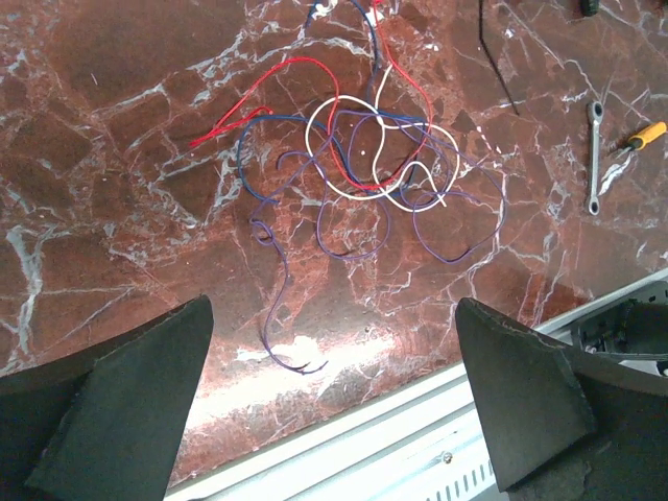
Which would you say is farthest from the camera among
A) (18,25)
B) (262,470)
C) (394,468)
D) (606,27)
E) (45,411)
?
(606,27)

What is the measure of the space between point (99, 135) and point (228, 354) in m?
0.17

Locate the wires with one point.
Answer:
(365, 172)

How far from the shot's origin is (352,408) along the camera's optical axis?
1.099 ft

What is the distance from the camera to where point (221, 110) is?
295 millimetres

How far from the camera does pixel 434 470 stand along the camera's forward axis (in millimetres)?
366

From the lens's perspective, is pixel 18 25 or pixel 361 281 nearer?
pixel 18 25

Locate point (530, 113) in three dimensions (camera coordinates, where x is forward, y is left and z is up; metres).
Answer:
(0.441, -0.213, 0.151)

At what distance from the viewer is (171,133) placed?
0.28 m

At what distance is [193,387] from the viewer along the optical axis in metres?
0.13

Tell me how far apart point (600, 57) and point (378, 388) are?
48.7 cm

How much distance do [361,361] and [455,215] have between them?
0.16m

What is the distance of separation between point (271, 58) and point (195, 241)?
152 millimetres

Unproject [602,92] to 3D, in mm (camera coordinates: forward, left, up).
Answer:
(501, -332, 198)

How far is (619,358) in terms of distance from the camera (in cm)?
46.6

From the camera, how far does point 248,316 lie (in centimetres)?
30.0

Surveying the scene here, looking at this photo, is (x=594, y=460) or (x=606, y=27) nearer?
(x=594, y=460)

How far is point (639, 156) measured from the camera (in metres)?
0.53

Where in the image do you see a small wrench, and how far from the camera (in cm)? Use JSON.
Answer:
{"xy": [593, 157], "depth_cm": 48.0}

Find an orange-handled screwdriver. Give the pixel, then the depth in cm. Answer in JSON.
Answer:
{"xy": [639, 136], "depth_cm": 50.9}
